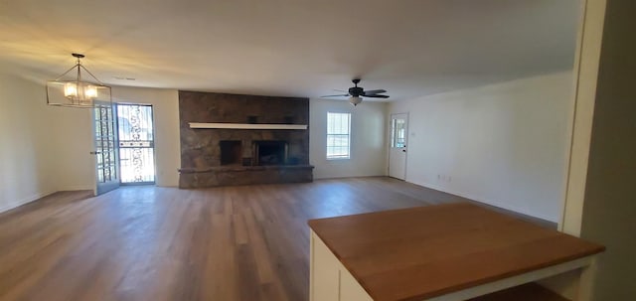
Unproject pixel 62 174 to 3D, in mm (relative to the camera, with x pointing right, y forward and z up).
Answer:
(-5474, 5570, -510)

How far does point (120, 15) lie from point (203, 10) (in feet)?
2.41

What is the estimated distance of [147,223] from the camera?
3.76 metres

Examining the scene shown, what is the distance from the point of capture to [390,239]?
121 cm

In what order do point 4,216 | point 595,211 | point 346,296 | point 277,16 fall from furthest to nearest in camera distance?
point 4,216 → point 277,16 → point 595,211 → point 346,296

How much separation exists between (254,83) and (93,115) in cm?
342

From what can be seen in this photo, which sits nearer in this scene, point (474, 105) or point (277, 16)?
point (277, 16)

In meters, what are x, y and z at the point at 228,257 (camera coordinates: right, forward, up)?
(-0.96, 2.78, -1.15)

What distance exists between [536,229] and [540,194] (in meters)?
3.76

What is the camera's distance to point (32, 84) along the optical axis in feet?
16.4

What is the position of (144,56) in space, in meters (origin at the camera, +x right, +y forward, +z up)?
(-2.19, 3.28, 1.19)

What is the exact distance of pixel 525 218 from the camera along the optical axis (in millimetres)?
4195

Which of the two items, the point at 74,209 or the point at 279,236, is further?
the point at 74,209

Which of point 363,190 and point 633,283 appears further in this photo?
point 363,190

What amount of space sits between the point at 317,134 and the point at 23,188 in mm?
6071

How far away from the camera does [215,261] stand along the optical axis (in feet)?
8.83

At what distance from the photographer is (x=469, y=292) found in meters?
0.89

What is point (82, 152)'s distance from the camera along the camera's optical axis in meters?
5.71

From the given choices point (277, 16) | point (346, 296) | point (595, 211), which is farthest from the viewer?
point (277, 16)

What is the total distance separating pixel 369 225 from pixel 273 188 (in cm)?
498

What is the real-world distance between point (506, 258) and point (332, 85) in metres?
4.53

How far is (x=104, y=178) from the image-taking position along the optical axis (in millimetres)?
5578

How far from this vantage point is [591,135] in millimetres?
1198
